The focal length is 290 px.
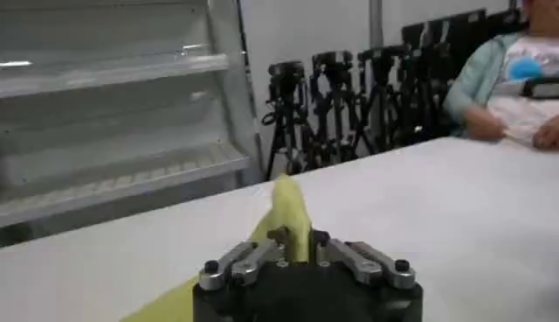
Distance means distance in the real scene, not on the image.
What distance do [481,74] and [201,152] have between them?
47.93 inches

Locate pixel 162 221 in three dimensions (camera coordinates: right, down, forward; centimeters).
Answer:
(-21.2, 10.2, 51.5)

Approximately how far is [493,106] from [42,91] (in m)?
1.570

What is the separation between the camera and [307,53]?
167.8 cm

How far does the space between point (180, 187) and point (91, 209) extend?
37.4 centimetres

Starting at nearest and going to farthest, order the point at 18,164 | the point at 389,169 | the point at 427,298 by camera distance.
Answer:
the point at 427,298
the point at 389,169
the point at 18,164

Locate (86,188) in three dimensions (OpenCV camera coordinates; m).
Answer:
(-0.660, 0.082, 0.976)

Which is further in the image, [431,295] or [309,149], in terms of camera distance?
[309,149]

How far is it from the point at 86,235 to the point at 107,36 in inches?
39.82

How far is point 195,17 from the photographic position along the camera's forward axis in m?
1.275

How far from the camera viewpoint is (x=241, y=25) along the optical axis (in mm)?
878

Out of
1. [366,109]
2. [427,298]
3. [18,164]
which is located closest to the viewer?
[427,298]

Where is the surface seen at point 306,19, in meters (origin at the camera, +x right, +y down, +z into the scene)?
(0.146, -0.821, 1.630)

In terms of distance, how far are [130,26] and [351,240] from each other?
1.286 meters

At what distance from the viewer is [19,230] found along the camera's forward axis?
1.139 m

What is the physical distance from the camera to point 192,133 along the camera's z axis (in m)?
1.346

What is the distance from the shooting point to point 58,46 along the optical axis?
112.3 cm

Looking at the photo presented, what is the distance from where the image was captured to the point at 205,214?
523 millimetres

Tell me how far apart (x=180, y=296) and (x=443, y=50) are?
1604 millimetres

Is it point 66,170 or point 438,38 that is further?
point 438,38

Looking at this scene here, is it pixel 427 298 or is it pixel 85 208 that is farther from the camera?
pixel 85 208

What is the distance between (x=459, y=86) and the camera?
1206 mm

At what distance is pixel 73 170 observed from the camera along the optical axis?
1203 millimetres
